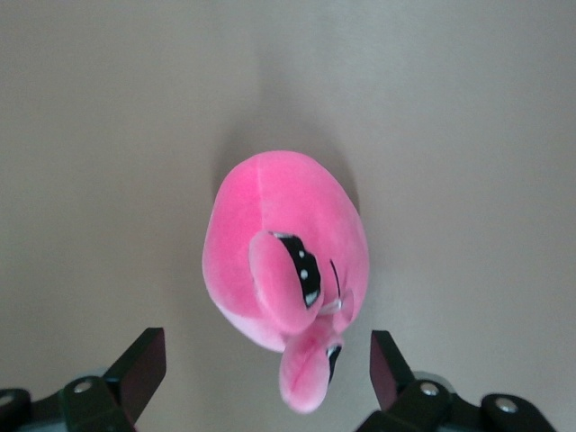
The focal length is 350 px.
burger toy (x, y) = not in frame
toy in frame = yep
